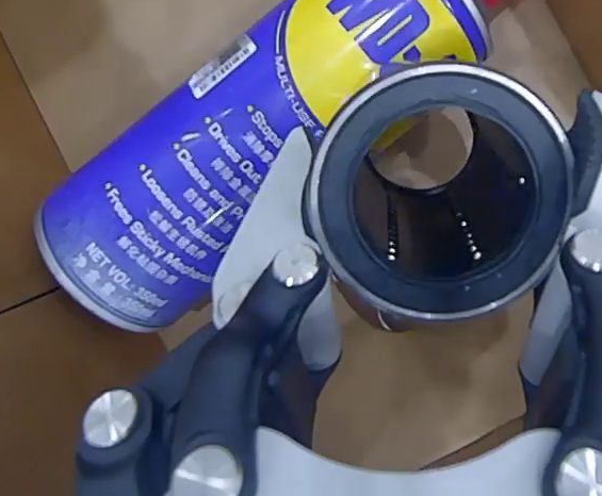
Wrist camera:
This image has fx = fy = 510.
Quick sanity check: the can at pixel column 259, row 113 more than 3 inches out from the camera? yes
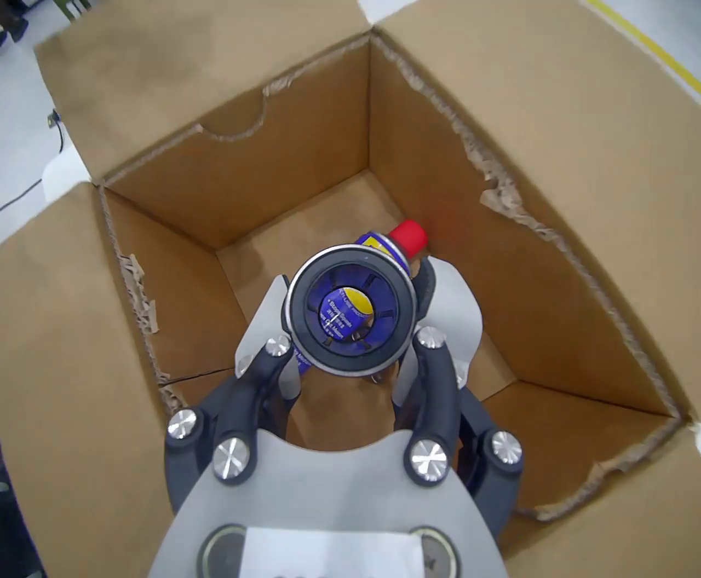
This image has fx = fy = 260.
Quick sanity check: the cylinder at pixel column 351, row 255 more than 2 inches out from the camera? yes
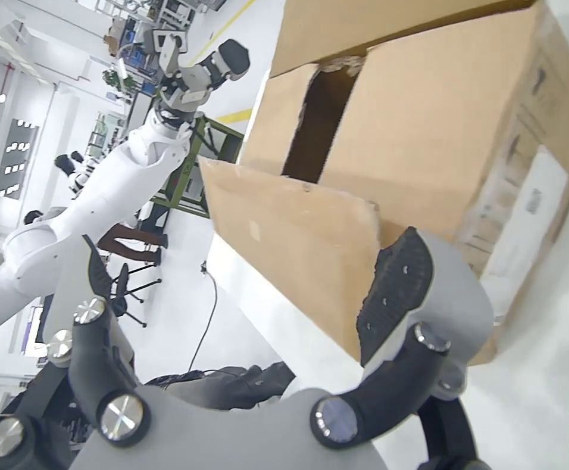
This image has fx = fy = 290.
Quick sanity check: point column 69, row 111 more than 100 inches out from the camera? yes
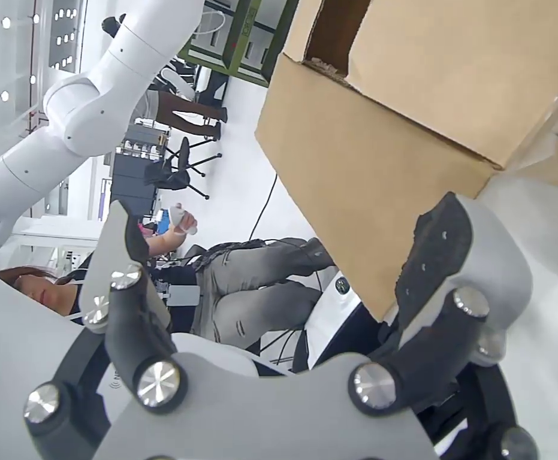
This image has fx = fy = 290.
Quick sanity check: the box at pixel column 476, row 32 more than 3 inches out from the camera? yes
